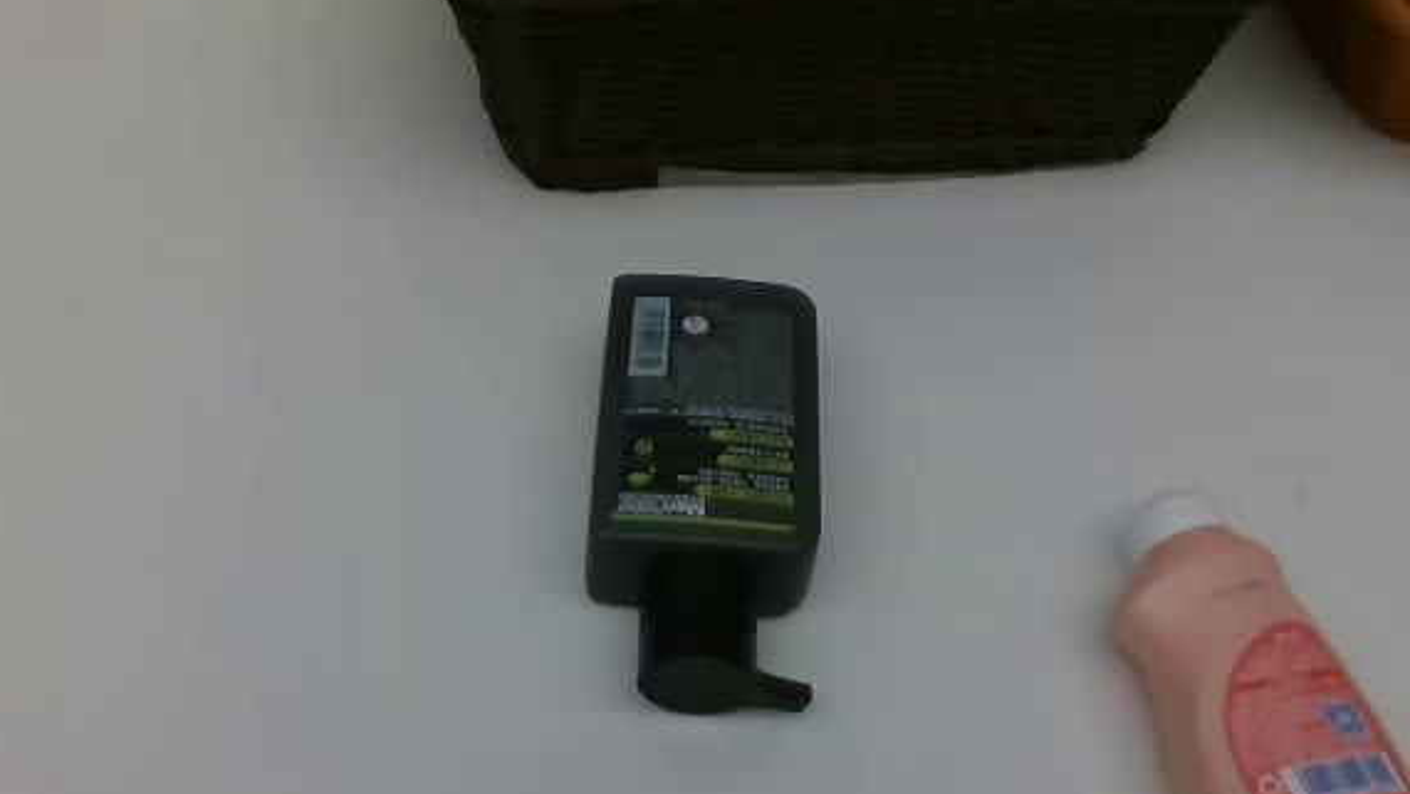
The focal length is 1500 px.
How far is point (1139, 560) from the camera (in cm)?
43.4
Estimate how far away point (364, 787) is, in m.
0.393
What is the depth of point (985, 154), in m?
0.533
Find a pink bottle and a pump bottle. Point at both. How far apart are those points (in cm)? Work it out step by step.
Pink bottle: at (1250, 691), depth: about 38.8 cm
Pump bottle: at (706, 451), depth: about 41.9 cm
Difference in the image plane: about 15.2 cm
Depth difference = 41.9 - 38.8 = 3.1 cm
Straight-line distance = sqrt(difference in the image plane^2 + depth difference^2) = sqrt(15.2^2 + 3.1^2) = 15.5 cm
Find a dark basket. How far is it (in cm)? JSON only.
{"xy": [867, 82], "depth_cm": 49.4}
